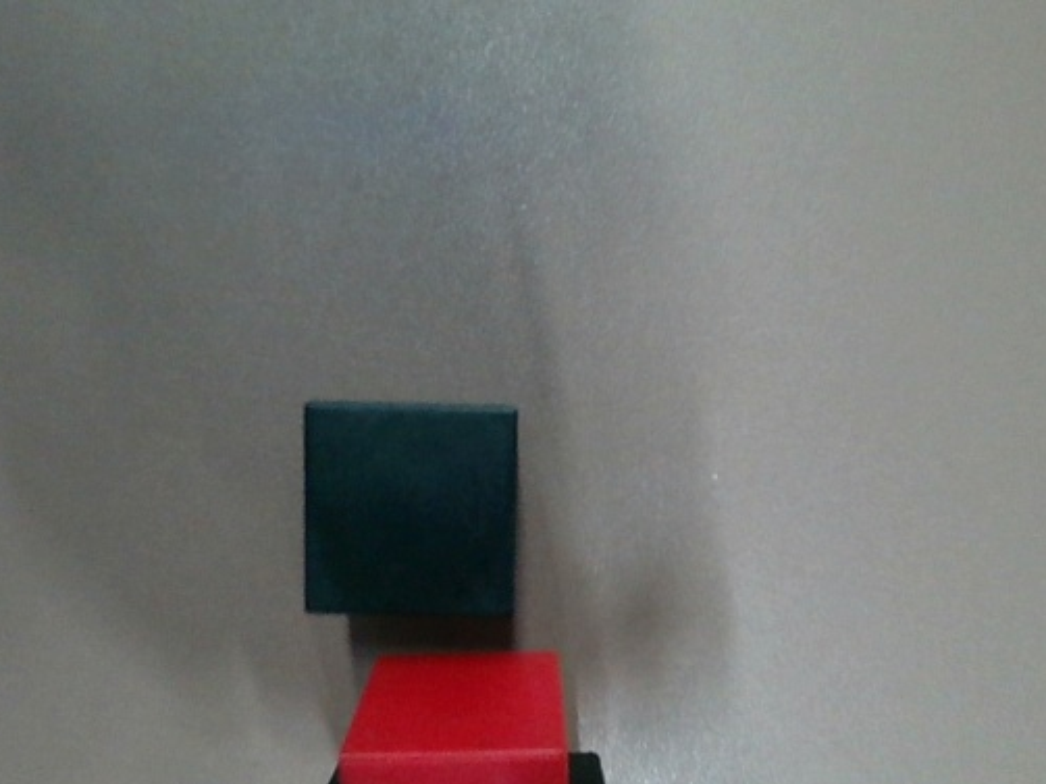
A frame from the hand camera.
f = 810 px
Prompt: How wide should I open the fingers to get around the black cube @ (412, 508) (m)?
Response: 0.036 meters

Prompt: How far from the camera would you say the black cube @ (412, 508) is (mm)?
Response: 137 millimeters

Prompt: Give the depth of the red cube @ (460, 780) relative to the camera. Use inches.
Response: 4.7 inches

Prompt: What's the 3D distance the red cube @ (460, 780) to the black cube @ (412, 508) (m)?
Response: 0.045 meters

